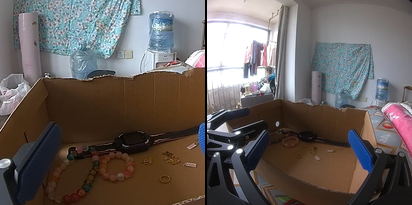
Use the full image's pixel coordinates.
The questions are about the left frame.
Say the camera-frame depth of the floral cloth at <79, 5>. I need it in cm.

203.9 centimeters.

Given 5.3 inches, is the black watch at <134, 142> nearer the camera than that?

No.

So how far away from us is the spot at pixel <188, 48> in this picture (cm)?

221.3 centimeters.

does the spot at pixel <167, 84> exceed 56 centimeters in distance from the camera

No.

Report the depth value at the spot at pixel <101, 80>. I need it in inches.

12.7 inches.

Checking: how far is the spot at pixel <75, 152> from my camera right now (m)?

0.317 meters.

